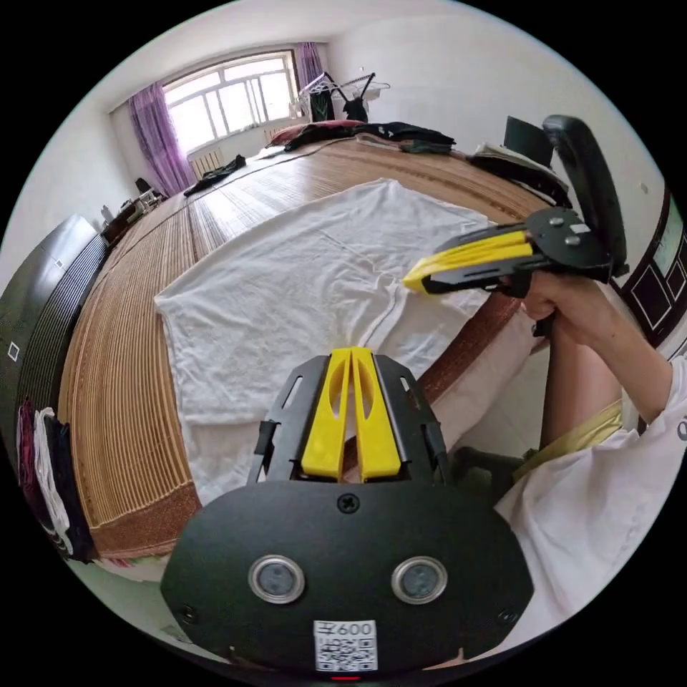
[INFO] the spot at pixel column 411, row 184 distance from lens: 17.7 in
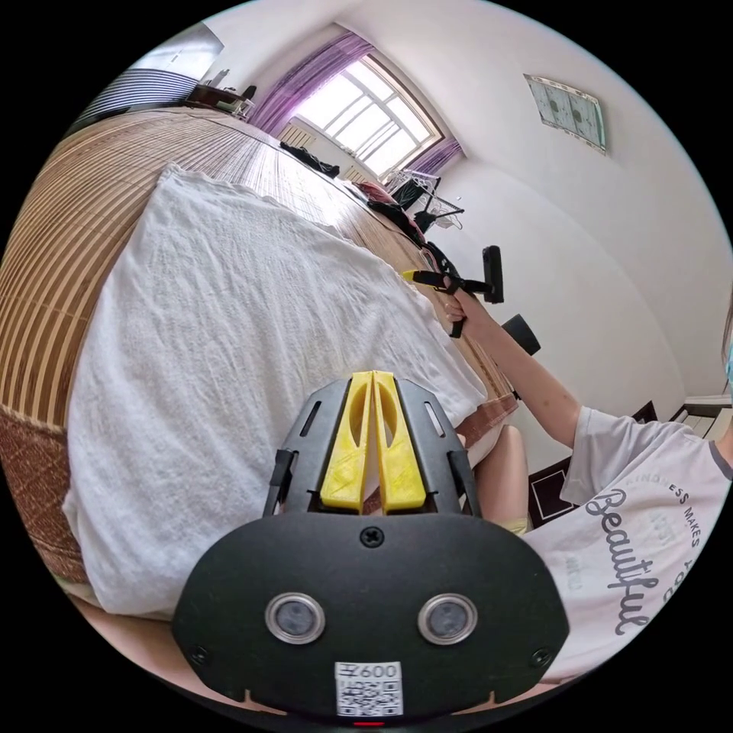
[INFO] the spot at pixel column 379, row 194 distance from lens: 53.1 in
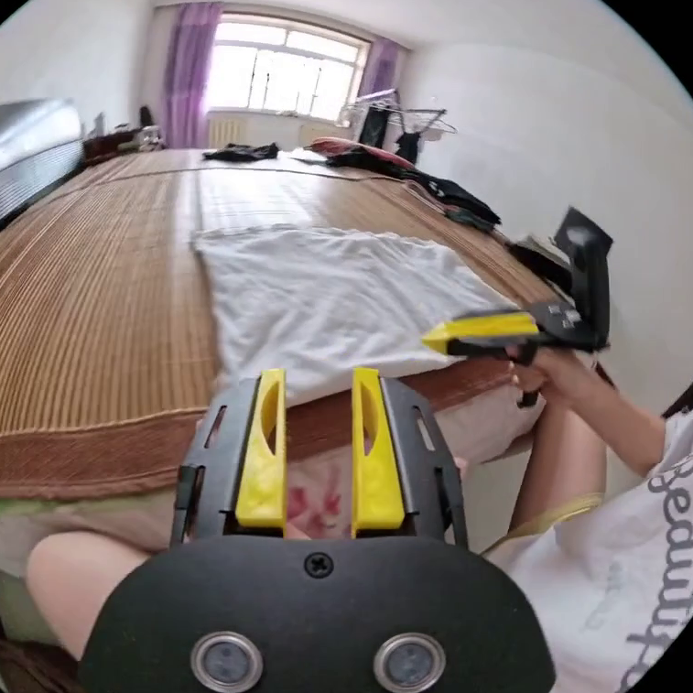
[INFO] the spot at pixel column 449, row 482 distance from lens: 2.9 in
